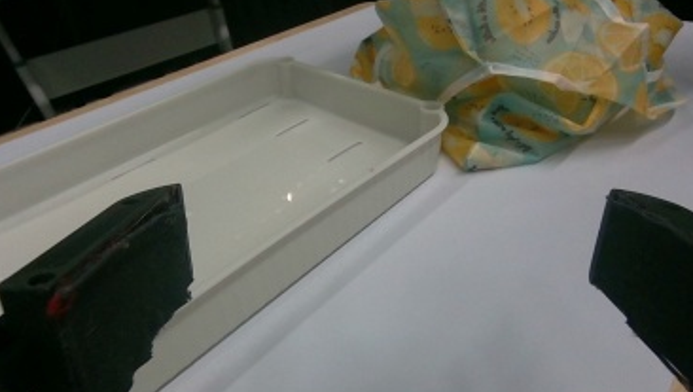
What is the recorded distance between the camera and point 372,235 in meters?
0.25

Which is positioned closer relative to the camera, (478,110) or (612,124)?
(478,110)

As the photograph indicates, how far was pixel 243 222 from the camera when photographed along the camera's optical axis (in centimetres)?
26.6

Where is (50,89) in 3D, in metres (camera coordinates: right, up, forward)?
(-1.062, 0.381, 1.470)

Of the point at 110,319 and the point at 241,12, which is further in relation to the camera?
the point at 241,12

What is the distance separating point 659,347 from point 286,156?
10.71 inches

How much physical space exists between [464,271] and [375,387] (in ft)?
0.26

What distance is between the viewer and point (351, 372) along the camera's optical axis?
0.18 m

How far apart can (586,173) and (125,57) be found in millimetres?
1764

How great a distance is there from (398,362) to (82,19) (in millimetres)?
1851

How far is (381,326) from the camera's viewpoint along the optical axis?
198mm

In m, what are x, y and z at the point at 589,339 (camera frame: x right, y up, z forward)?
(0.109, -0.064, 0.182)

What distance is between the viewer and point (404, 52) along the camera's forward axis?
286 millimetres

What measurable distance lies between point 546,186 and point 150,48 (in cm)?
176.9

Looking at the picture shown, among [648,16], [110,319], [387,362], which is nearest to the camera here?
[110,319]

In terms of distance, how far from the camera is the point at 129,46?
5.261ft

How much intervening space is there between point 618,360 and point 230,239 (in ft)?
0.68

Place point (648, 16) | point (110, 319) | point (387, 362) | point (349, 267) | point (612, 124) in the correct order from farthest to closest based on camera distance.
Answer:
point (612, 124)
point (648, 16)
point (349, 267)
point (387, 362)
point (110, 319)

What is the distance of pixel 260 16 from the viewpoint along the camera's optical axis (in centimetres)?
193.6

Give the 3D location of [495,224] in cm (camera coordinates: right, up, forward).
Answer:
(8.9, -1.7, 24.5)

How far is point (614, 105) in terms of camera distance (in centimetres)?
27.0

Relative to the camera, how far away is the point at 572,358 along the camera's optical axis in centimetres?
17.6
